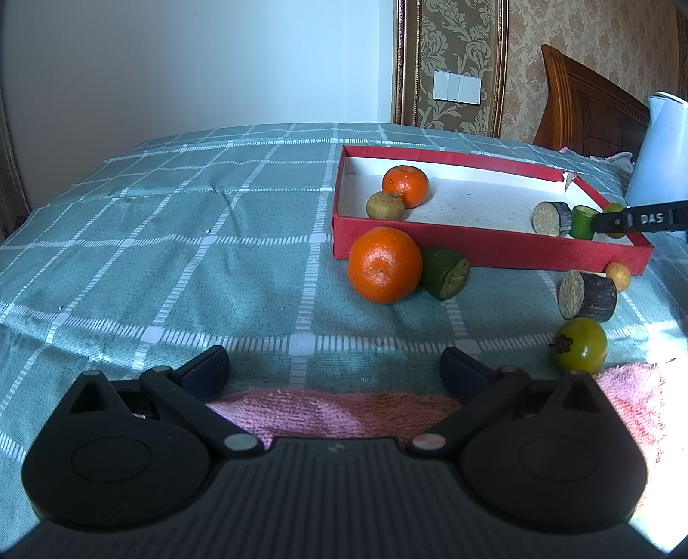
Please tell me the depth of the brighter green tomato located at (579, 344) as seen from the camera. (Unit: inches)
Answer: Estimated at 4.9 in.
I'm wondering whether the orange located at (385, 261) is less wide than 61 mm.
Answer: Yes.
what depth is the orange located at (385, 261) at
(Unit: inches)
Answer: 6.7 in from the camera.
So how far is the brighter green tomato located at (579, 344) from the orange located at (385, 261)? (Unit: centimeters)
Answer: Roughly 11.5 cm.
